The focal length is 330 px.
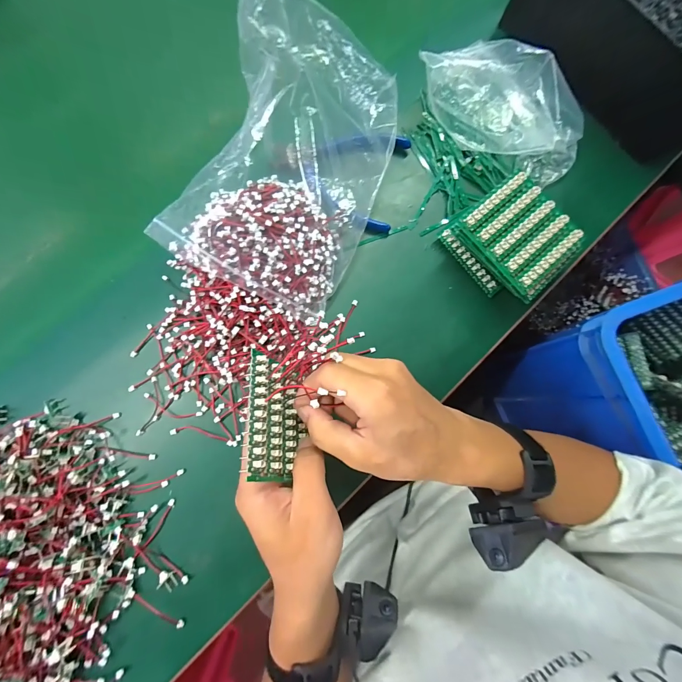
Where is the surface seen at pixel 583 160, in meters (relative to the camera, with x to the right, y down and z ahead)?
(0.261, -0.194, 0.356)

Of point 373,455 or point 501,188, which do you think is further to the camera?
point 501,188

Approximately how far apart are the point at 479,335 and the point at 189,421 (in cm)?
28.7

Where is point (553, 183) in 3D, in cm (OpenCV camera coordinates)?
(22.7, -16.9, 35.5)

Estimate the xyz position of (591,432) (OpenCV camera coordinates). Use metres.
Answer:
(0.357, 0.130, 0.472)

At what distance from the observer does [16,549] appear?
0.749 ft

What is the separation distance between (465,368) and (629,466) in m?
0.149

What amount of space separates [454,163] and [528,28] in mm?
178

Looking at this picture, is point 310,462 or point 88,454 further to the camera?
point 88,454

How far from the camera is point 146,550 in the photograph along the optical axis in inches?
10.97

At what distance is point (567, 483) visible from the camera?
0.300 meters

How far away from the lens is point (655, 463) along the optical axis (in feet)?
0.940

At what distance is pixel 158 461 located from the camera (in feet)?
0.968

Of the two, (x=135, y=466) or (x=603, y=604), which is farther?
(x=135, y=466)

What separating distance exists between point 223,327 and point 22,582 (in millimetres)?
236

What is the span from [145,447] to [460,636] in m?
0.293

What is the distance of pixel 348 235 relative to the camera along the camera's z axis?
32.7 cm

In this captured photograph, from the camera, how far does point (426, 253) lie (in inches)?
13.35

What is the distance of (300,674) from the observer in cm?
23.2

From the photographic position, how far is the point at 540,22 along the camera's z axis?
13.89 inches

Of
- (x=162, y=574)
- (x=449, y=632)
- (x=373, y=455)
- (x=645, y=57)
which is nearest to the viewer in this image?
(x=373, y=455)

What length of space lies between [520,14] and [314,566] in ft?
1.847

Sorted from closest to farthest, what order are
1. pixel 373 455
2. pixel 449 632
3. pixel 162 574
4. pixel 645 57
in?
pixel 373 455 → pixel 449 632 → pixel 162 574 → pixel 645 57
